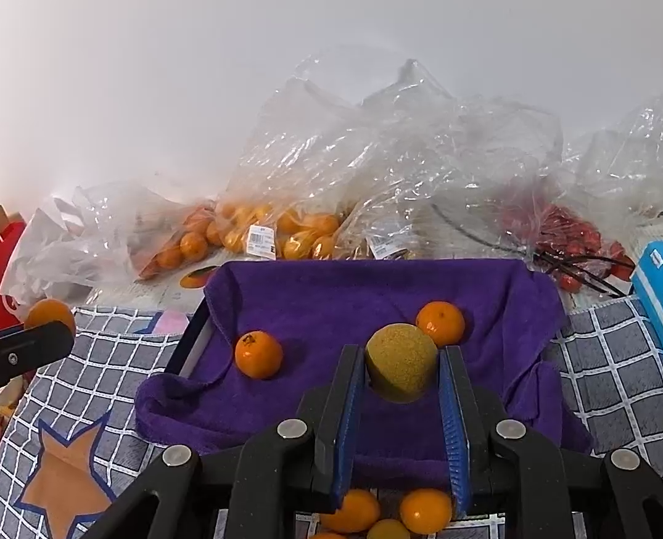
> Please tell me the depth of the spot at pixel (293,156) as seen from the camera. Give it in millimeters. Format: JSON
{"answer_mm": 431}
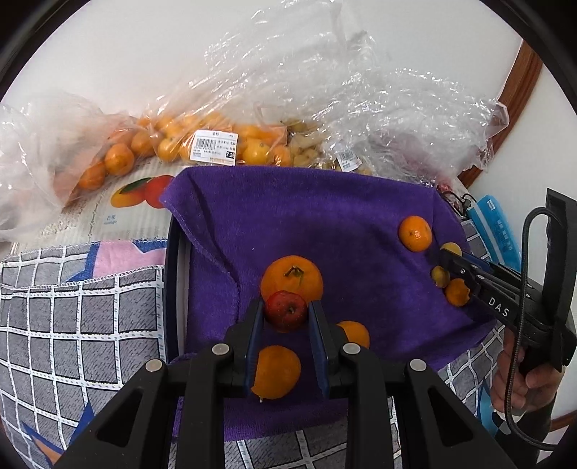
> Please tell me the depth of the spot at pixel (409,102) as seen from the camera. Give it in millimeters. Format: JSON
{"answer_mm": 185}
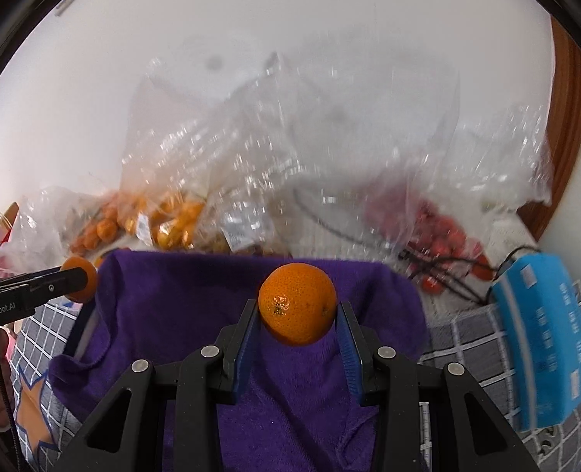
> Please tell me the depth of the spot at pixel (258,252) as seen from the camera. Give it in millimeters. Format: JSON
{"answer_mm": 240}
